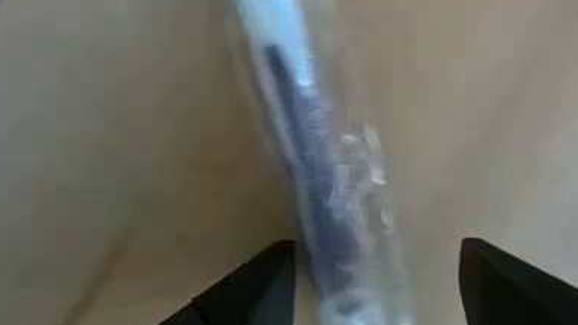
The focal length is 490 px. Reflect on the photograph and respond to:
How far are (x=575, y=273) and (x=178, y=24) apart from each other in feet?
0.39

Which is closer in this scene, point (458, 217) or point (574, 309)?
point (574, 309)

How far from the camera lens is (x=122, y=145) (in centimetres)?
9.8

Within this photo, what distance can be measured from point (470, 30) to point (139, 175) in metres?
0.08

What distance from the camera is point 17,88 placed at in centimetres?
9.4

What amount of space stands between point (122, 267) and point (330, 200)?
0.04m

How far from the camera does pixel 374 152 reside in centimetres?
10.9

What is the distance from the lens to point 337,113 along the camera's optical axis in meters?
0.11

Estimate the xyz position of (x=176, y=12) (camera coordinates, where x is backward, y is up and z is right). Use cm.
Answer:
(-9.8, 2.9, -2.1)

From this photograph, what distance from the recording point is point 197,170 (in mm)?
102

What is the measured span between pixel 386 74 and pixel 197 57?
40 mm

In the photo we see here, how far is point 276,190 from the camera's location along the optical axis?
0.11m

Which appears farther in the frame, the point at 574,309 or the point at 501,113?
the point at 501,113

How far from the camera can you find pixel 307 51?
0.10 meters

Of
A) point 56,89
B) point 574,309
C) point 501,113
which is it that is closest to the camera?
point 574,309

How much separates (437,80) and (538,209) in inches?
1.75

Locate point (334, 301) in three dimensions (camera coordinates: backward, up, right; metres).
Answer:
(-0.111, -0.032, 0.011)

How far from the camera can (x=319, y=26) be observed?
10.4 centimetres

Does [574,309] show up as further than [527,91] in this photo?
No

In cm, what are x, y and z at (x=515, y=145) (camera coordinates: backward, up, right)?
(-11.7, 0.4, 5.6)

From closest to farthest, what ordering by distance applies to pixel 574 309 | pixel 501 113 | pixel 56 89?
pixel 574 309 < pixel 56 89 < pixel 501 113

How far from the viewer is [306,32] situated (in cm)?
10.4
